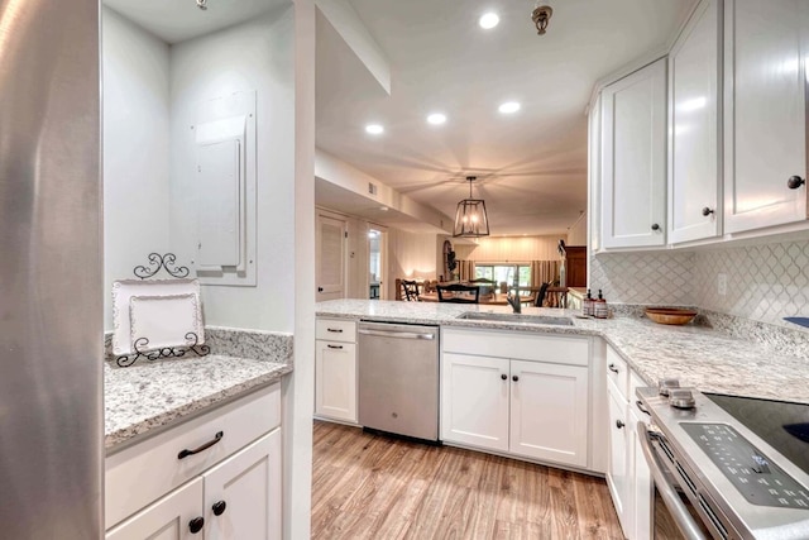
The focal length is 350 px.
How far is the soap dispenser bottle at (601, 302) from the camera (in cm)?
227.5
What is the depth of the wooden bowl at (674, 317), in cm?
199.9
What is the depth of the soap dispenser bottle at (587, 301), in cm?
237.1
